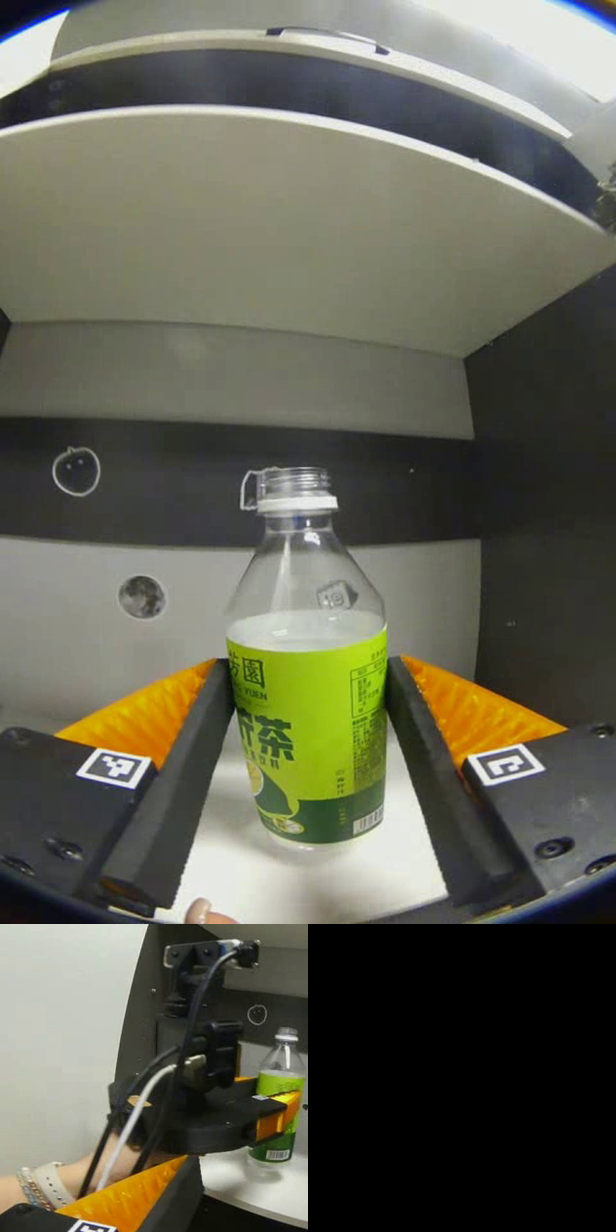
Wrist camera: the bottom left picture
Q: If I'm looking through this camera, how far away is point (267,1154)? Roughly is fine.
A: 13 in.
Q: Find the distance between point (267,1154) and the bottle at (279,1089). Roughly is fine.
A: 4 in.
Q: Distance of the bottle at (279,1089) from the lens? Roughly is fine.
A: 12 in.
Q: Checking: how far is point (99,1015) from my camera right now? Roughly is fine.
A: 17 in.
Q: So how far is point (134,1035) from point (248,933)? Roughly is fine.
A: 12 in.
Q: How far off is point (74,1104) from point (283,977)? Roughly is fine.
A: 18 in.
Q: For this image, determine the depth of point (283,977). Roughly is fine.
A: 21 in.
